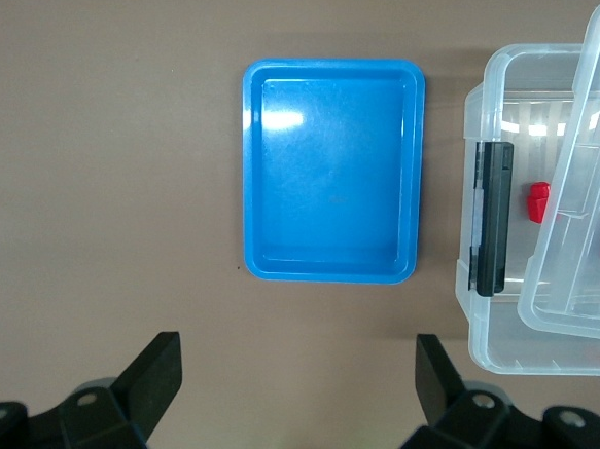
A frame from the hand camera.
the move, not forward, that aims the claw at the black latch at 492,218?
[1] left: 0.201 meters; up: 0.024 meters
[2] right: 0.201 meters; down: 0.024 meters
[3] right: 0.201 meters; up: 0.024 meters
[4] left: 0.201 meters; down: 0.024 meters
[3]
Looking down from my wrist, is the box at 486,346 off to my left?
[1] No
[2] Yes
[1]
I need the approach-axis distance from the fingertips to the box at 486,346.
[1] 0.438 meters
[2] 0.310 meters
[3] 0.219 meters
[2]
How far forward, along the gripper's axis, is the black latch at 492,218 from the tips of the jaws?
[1] 0.186 meters
[2] 0.119 meters
[3] 0.290 meters
[3]
